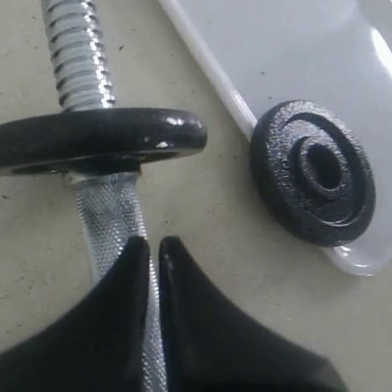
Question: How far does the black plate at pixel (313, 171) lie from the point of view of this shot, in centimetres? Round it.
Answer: About 24 cm.

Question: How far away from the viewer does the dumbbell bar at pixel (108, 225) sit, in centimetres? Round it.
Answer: Roughly 15 cm.

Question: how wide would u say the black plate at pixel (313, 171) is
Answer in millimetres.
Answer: Just about 91 mm.

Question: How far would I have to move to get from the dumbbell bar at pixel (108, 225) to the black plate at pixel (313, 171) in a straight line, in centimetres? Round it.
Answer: Around 14 cm.

